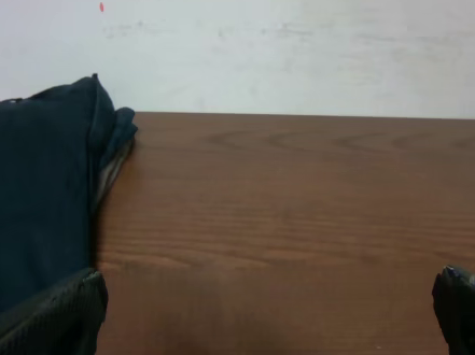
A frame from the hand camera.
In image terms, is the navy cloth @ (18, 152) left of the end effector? yes
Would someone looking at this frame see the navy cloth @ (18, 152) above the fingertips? yes
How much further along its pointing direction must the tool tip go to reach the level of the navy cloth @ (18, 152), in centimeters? 25
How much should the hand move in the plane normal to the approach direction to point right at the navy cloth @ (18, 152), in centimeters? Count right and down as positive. [-25, 7]
